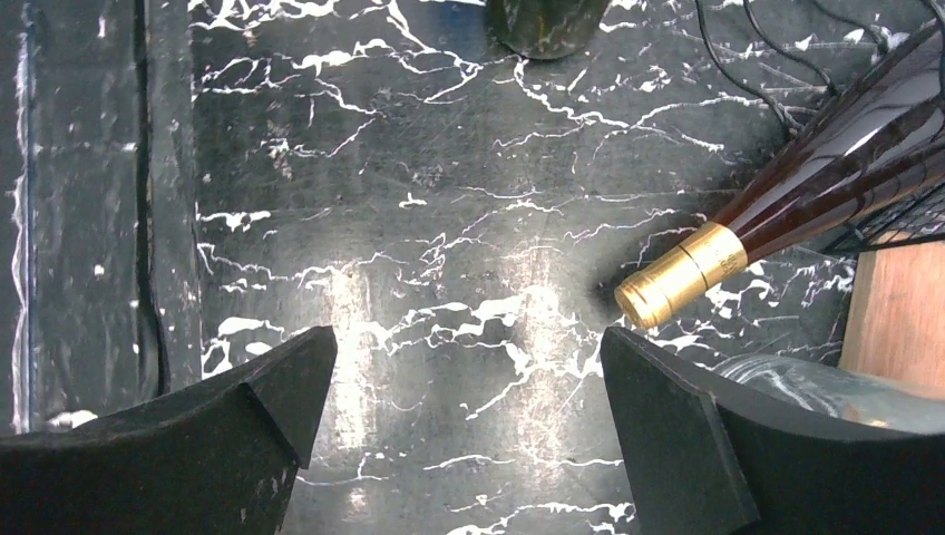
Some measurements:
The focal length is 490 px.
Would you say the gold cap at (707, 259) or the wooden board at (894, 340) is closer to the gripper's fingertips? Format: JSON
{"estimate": "gold cap"}
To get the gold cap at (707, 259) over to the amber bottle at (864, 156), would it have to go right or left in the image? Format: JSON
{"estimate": "right"}
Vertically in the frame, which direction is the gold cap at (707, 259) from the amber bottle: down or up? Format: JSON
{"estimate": "down"}
